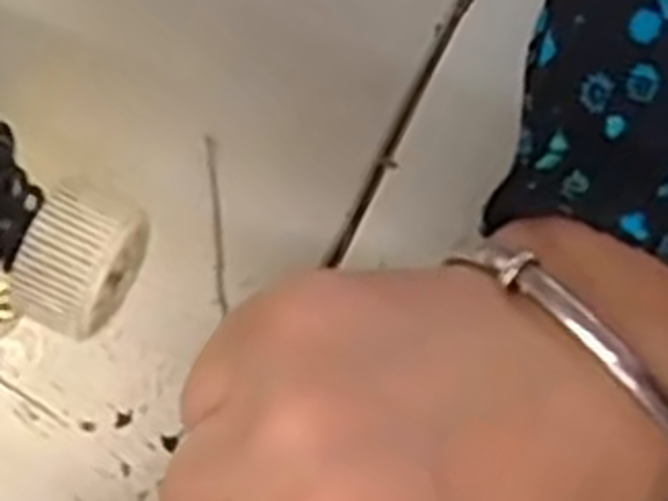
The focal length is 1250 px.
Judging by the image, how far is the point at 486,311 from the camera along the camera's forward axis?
9.32 inches

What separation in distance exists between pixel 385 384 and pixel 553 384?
3.3 cm

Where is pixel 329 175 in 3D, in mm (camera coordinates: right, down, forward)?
(-1, -18, 307)

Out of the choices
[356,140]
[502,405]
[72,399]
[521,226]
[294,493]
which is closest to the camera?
[294,493]

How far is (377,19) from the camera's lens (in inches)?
12.71

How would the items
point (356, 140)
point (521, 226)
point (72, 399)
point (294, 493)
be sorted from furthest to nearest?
point (356, 140) → point (72, 399) → point (521, 226) → point (294, 493)

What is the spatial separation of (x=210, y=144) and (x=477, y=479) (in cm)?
12.2

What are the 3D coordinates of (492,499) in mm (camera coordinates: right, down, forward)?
(26, 41, 216)

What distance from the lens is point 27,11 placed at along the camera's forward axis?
1.028ft

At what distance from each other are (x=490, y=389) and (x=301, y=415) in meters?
0.036

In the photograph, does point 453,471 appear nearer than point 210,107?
Yes

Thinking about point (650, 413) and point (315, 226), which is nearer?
point (650, 413)

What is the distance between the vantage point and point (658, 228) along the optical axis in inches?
9.44

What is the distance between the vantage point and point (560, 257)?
246 millimetres

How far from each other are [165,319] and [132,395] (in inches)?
0.76

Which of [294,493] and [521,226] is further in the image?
[521,226]

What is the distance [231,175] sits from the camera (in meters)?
0.303

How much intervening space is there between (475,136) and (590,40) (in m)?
0.053

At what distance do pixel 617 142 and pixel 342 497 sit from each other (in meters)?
0.095

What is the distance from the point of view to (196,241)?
0.973 ft

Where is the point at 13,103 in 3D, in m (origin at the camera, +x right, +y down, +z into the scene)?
(-0.080, -0.037, 0.306)

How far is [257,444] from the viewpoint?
211 mm

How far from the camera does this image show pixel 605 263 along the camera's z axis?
0.796 feet
